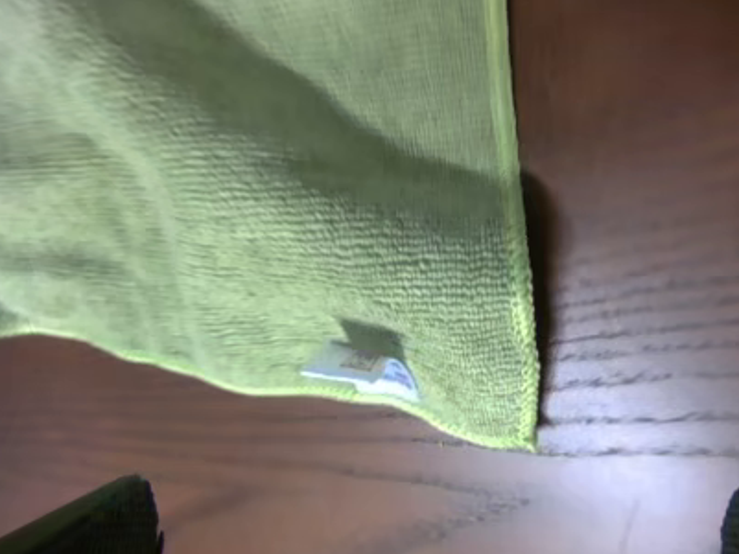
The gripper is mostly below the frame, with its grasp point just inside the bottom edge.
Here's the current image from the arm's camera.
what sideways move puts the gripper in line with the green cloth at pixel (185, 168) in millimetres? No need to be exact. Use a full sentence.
The sideways correction needed to align the end effector with the green cloth at pixel (185, 168) is 69 millimeters to the left.

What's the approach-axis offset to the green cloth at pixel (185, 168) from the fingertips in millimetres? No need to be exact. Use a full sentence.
Looking down the gripper's axis, the fingertips are behind the green cloth at pixel (185, 168) by 92 millimeters.

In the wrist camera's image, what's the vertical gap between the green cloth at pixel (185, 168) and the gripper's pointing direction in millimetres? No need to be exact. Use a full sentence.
The vertical component of the green cloth at pixel (185, 168)'s offset from the gripper axis, in the wrist image, is 39 millimeters up.

